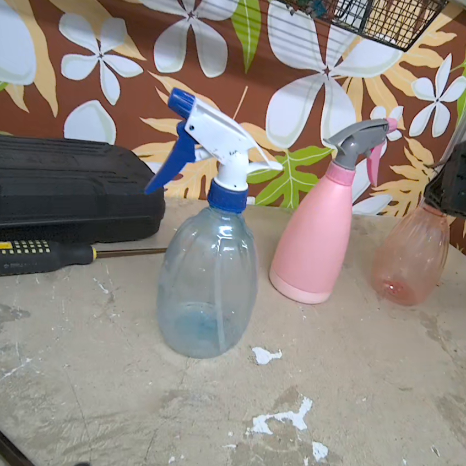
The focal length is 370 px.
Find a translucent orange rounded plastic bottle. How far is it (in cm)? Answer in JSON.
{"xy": [412, 252], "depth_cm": 47.8}
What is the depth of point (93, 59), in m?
0.473
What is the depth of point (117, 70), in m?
0.490
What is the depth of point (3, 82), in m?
0.447
